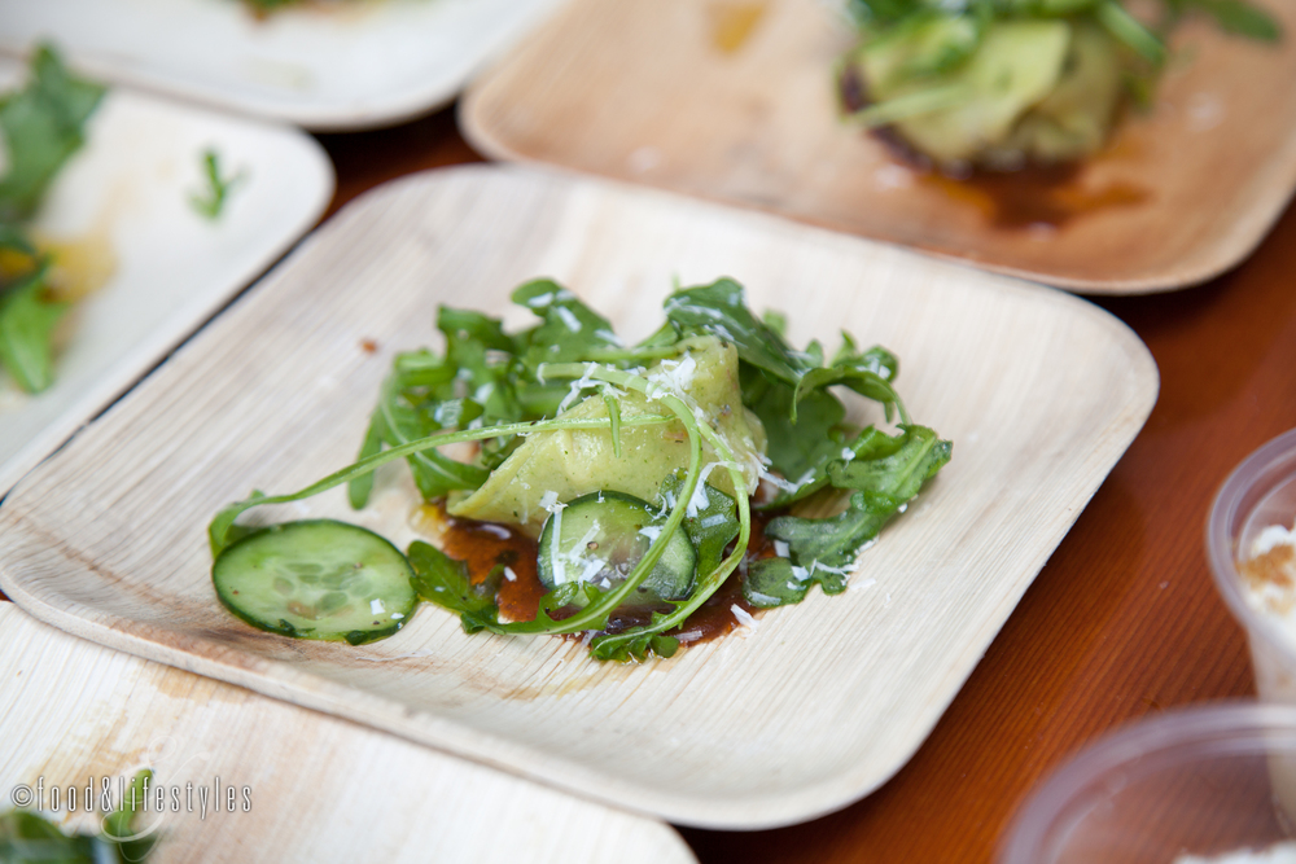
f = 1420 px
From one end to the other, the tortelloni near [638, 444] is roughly 0.060 meters.
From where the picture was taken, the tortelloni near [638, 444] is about 0.275 meters away.
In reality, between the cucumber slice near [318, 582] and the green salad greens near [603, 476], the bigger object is the green salad greens.
